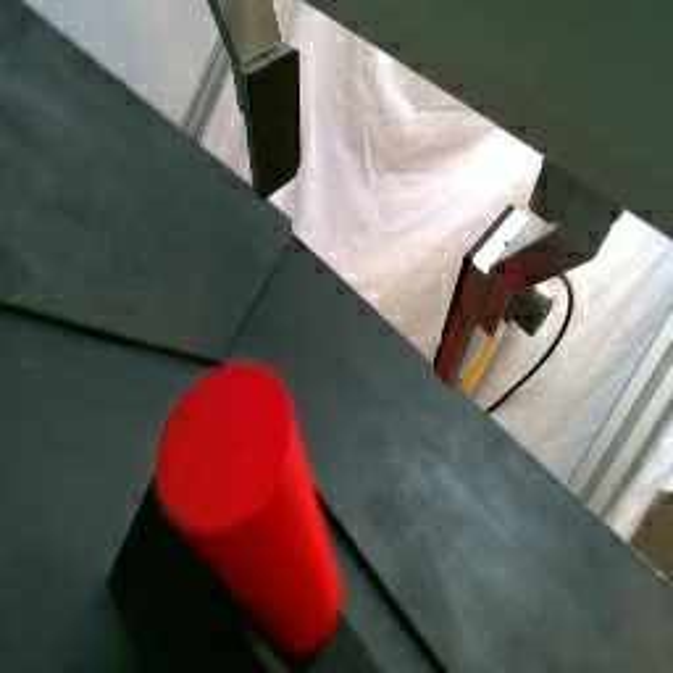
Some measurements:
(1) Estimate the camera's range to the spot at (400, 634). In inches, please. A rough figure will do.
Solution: 14 inches
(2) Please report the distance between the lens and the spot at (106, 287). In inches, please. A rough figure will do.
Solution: 15 inches
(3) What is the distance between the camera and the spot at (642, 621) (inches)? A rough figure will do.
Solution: 14 inches
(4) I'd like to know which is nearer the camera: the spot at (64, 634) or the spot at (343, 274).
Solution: the spot at (64, 634)
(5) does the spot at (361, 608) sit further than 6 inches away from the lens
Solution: yes
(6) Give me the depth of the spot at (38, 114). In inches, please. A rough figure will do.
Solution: 14 inches
